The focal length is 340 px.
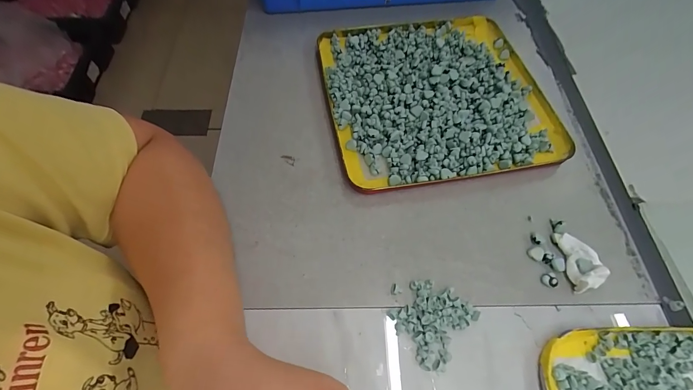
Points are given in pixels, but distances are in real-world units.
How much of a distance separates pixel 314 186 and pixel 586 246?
253mm

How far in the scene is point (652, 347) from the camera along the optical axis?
0.26m

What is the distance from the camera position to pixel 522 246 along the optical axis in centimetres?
31.2

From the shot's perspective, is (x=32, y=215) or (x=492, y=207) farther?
(x=492, y=207)

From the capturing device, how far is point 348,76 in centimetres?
40.8

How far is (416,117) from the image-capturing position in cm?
36.3

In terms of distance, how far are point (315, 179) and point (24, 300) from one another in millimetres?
225

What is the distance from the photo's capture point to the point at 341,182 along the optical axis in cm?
34.4

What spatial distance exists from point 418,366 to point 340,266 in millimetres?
99

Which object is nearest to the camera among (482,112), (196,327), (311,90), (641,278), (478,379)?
(196,327)

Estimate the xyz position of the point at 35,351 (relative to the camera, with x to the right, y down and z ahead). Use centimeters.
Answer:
(-15.4, 7.7, 16.9)

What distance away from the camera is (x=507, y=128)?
1.175 ft

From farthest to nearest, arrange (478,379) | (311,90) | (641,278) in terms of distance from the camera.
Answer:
(311,90)
(641,278)
(478,379)

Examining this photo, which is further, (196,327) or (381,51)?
(381,51)

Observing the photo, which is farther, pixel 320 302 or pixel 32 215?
pixel 320 302

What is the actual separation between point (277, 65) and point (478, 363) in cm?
41.5

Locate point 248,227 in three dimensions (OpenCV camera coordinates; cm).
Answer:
(-9.0, 3.0, 31.3)

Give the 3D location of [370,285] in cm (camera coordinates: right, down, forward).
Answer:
(2.1, 7.7, 29.1)

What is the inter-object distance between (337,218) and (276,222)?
56 mm

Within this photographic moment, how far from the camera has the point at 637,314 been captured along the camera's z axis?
286mm

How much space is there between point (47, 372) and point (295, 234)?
0.598 ft

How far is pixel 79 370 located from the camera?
0.18 meters

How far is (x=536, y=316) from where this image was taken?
0.925 ft
